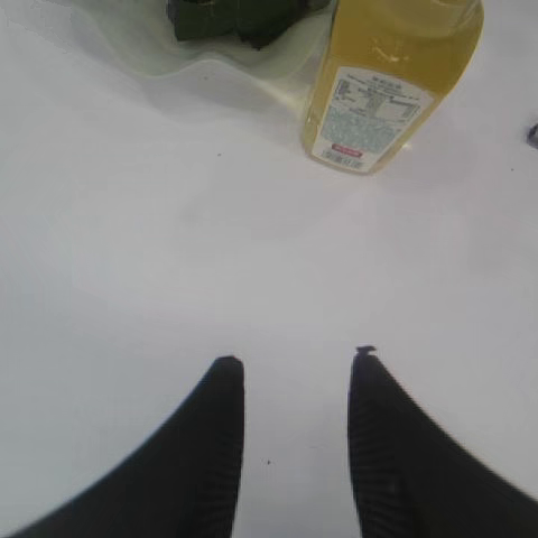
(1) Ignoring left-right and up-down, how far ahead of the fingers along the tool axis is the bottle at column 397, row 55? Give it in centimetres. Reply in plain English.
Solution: It's 13.1 centimetres.
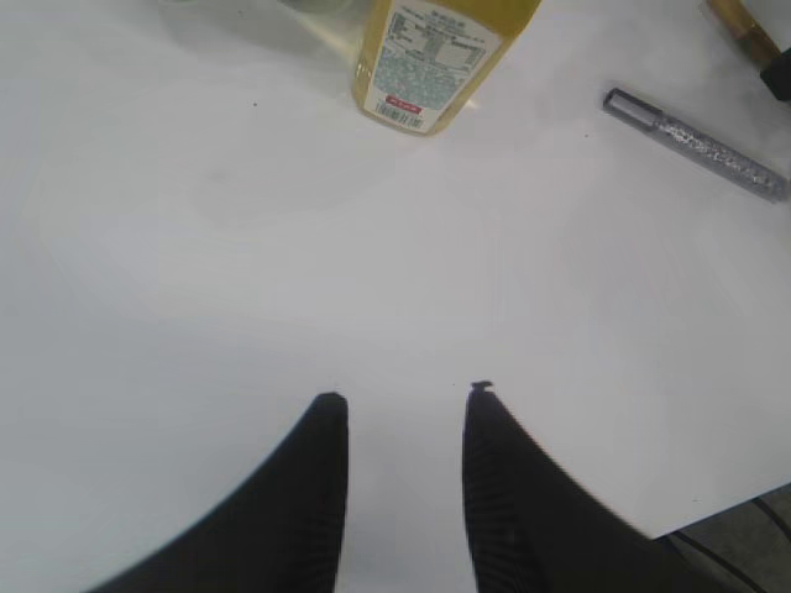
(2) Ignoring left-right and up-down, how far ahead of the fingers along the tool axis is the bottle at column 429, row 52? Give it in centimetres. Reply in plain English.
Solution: It's 15.9 centimetres.
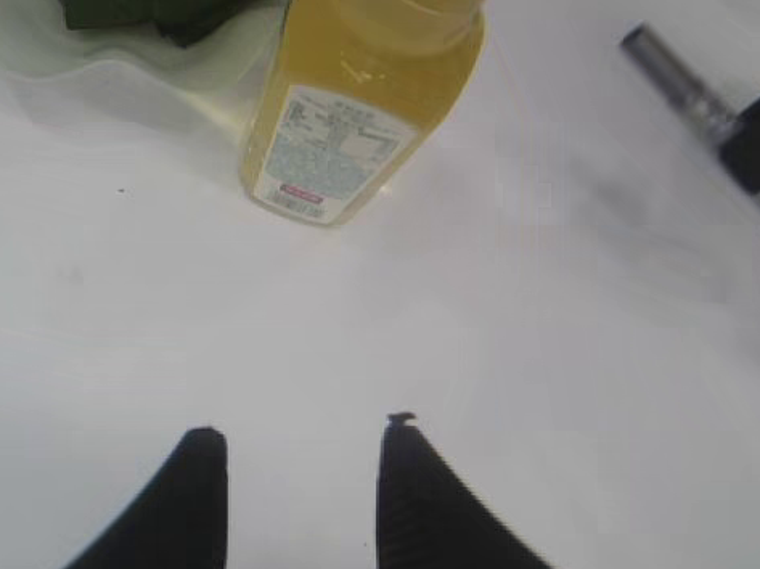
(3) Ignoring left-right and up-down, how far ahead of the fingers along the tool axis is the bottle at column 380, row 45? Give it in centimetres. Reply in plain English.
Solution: It's 13.1 centimetres.
